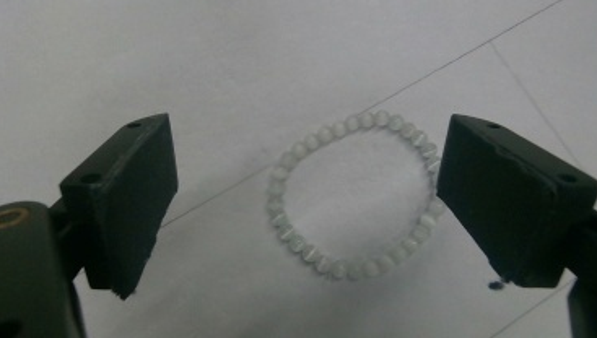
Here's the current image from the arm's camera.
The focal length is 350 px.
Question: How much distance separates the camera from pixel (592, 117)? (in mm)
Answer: 144 millimeters

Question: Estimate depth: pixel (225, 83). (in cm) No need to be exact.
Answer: 14 centimeters

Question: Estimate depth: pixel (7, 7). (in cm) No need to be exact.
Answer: 14 centimeters

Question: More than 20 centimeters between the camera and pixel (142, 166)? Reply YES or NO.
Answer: NO

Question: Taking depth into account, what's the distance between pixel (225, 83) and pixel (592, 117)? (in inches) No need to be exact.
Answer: 6 inches

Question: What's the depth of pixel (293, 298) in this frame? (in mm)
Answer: 125 millimeters

